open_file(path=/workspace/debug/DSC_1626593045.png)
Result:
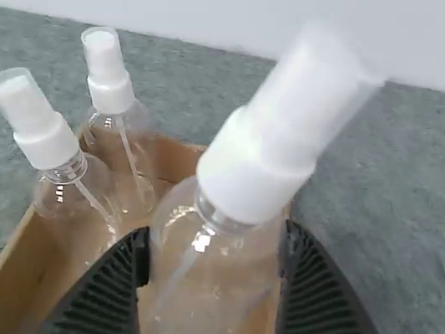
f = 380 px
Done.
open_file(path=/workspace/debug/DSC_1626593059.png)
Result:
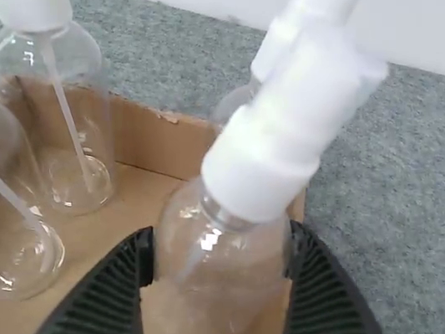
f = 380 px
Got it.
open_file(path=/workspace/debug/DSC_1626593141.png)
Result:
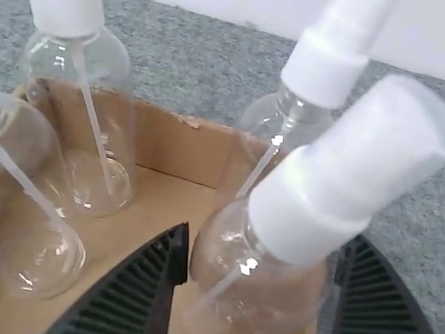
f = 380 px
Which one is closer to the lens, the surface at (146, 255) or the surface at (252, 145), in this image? surface at (146, 255)
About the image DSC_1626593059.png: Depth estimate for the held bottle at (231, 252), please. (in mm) 107
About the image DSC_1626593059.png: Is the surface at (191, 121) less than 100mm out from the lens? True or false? false
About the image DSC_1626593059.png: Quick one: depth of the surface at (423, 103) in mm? 316
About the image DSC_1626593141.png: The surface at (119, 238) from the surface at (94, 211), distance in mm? 21
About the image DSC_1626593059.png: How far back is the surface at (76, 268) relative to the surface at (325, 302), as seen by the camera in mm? 106
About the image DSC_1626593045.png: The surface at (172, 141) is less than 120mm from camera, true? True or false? false
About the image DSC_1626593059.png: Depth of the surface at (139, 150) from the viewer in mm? 230
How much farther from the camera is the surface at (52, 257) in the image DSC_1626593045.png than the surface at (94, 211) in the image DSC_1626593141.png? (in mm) 51
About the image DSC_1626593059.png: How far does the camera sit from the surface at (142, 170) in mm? 242
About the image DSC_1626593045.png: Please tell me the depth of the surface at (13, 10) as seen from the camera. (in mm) 436
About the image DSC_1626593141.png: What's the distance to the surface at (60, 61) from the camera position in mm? 143
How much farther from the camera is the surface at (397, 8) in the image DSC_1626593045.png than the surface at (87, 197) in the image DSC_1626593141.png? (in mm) 145
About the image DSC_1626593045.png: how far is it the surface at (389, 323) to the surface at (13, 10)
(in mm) 489
